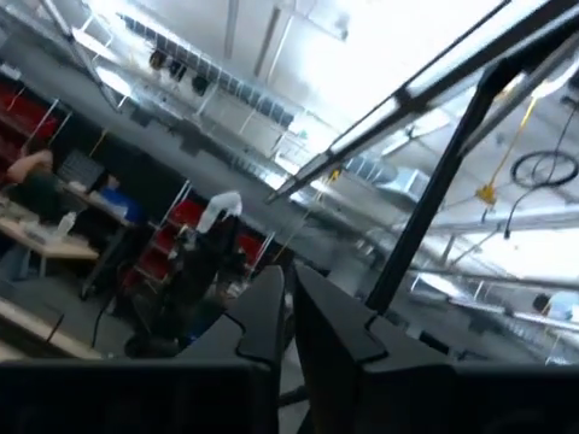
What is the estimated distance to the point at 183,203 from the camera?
16.594ft

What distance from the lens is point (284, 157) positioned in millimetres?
4947

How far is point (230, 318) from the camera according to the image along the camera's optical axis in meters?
0.073

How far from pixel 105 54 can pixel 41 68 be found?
41.05 inches

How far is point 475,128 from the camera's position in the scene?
3.076ft

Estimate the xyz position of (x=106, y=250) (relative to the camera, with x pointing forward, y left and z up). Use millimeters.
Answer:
(4872, 2367, -431)

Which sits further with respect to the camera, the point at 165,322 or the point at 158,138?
the point at 158,138

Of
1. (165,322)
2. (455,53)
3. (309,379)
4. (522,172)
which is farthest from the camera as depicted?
(522,172)

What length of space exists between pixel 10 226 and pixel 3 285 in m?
0.720

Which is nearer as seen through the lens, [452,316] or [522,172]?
[522,172]

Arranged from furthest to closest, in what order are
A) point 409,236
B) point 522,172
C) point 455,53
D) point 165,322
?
point 522,172 → point 455,53 → point 409,236 → point 165,322

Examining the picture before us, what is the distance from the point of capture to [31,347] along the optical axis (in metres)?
0.730

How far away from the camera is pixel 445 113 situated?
3.024 m

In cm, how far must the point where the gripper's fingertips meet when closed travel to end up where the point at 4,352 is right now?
79.0

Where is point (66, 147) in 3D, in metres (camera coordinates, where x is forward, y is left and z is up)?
(5.042, 3.006, 0.937)

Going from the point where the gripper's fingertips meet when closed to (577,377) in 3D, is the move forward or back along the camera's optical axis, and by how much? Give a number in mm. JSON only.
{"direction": "back", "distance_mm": 73}

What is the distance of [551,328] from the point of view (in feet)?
14.209

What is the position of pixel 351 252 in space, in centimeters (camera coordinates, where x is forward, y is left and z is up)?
(532.7, -82.3, -48.1)

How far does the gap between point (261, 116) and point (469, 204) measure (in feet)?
8.460

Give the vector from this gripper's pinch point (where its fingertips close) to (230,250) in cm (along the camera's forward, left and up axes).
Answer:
(65.6, 11.8, -4.5)

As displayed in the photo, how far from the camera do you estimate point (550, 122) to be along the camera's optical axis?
8.418 feet

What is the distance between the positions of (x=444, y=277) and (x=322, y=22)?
3438 mm

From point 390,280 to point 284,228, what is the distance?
4376mm

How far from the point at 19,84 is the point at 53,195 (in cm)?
318.1

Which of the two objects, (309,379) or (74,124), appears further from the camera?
(74,124)

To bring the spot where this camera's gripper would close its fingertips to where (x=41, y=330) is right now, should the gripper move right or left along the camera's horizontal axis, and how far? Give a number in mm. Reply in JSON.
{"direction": "left", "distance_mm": 563}

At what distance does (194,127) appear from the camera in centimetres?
513.5
